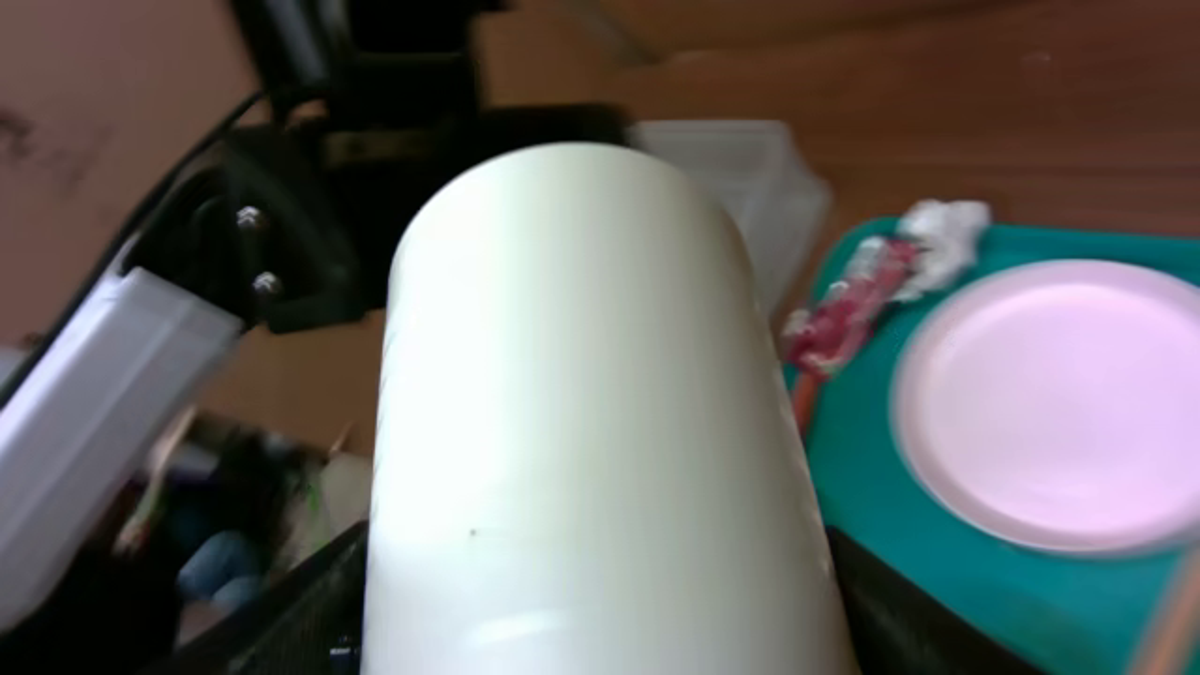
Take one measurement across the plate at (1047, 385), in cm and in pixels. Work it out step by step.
Real span ≈ 18.6 cm
Edge pixels: (1046, 263), (1046, 548)
Span in the image = 548 − 263 = 285 px
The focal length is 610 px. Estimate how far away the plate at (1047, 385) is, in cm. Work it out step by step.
Distance from the camera = focal length × real span ÷ span in the image = 610 × 18.6 ÷ 285 = 39.8 cm
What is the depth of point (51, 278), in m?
0.725
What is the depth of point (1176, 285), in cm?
35.2
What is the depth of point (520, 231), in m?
0.089
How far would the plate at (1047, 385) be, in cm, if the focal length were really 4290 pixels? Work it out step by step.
Distance from the camera = focal length × real span ÷ span in the image = 4290 × 18.6 ÷ 285 = 280.0 cm
